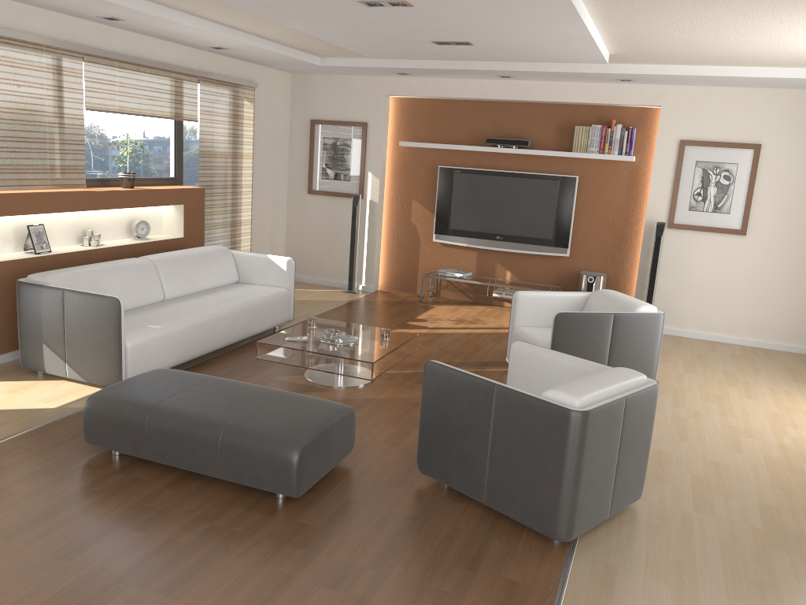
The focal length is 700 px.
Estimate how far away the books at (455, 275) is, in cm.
807.8
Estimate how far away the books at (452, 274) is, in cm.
807.5
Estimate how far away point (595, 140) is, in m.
7.381
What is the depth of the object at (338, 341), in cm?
510.7
